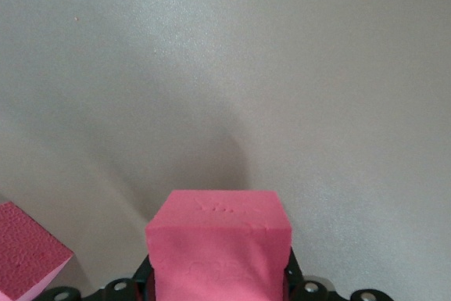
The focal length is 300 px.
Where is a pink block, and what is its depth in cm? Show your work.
Position in the image: (219, 245)
Edge pixels: (152, 265), (286, 265)
Apparent size = 286 - 152 = 134 px
Real size ~ 5.8 cm
Distance = focal length * real size / apparent size = 300 * 5.8 / 134 = 13.0 cm
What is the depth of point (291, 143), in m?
0.21
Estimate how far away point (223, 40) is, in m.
0.20
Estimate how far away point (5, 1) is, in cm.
19.6
